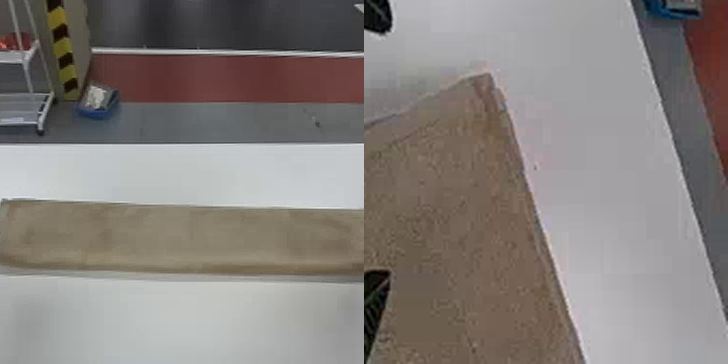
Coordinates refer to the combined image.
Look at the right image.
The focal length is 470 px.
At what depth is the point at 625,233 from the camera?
429mm

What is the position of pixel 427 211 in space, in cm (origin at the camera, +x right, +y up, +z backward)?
(-7.0, -1.8, -28.6)

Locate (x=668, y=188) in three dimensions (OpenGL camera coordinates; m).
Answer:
(0.127, -0.007, -0.476)

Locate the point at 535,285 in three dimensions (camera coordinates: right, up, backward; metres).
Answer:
(-0.007, -0.073, -0.338)

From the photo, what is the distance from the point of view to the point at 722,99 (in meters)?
2.273

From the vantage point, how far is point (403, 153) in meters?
0.276

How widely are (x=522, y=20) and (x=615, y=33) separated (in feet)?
0.365

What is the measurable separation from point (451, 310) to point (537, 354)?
0.254ft

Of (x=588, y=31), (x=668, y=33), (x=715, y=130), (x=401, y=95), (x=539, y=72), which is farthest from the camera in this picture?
(x=715, y=130)

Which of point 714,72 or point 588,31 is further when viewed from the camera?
point 714,72

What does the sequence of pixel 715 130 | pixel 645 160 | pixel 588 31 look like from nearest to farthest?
pixel 588 31 < pixel 645 160 < pixel 715 130

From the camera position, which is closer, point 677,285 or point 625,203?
point 625,203

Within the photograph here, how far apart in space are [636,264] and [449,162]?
220 mm

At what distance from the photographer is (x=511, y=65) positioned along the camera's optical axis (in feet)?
1.150

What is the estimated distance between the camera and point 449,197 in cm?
29.6

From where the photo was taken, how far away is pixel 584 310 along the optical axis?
15.34 inches

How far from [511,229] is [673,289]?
225 millimetres

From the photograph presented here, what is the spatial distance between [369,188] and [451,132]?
0.199 ft

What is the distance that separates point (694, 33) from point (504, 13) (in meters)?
2.010

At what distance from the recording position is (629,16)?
1.472 feet

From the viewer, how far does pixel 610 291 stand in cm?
41.2

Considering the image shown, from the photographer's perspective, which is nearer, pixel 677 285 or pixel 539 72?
pixel 539 72

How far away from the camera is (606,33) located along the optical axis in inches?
16.68
